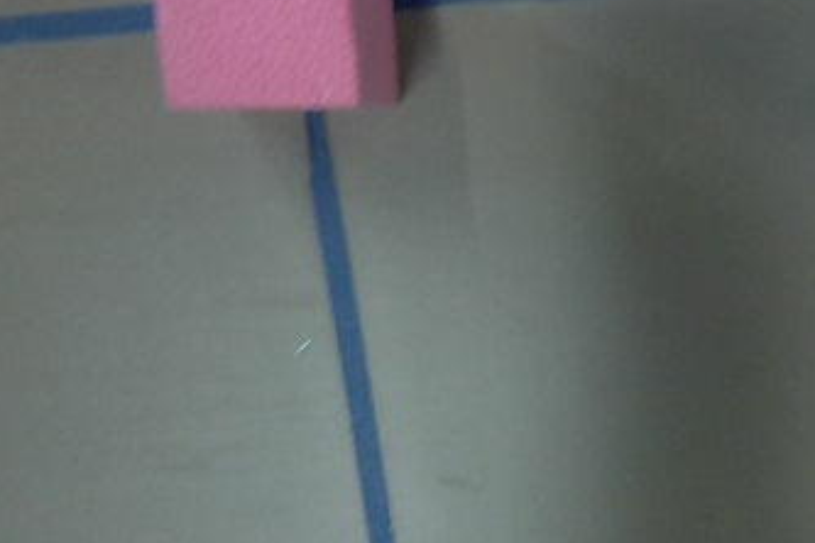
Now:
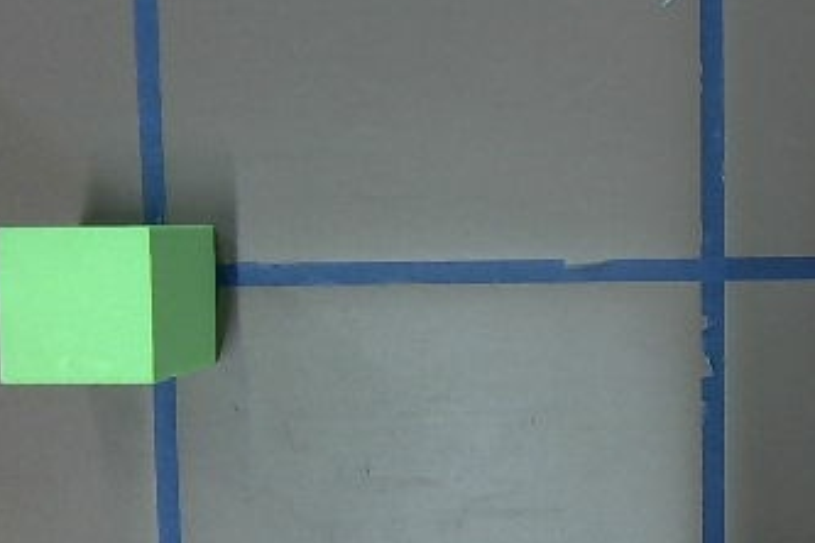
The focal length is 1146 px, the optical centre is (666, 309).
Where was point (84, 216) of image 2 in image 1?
out of view
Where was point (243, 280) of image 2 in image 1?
out of view
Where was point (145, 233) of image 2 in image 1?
out of view
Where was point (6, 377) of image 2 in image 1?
out of view
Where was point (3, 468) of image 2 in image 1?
out of view
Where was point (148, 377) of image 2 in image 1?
out of view
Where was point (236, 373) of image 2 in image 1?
out of view
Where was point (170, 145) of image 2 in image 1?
out of view
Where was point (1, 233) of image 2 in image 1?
out of view
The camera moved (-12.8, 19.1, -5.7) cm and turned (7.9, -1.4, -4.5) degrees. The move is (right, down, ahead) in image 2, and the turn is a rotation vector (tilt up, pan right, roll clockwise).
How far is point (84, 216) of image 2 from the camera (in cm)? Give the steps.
Match in image 1: out of view, so can't triangulate
Depth by eye ≈ 49.1 cm
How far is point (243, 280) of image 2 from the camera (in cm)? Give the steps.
Match in image 1: out of view, so can't triangulate
Depth by eye ≈ 49.3 cm
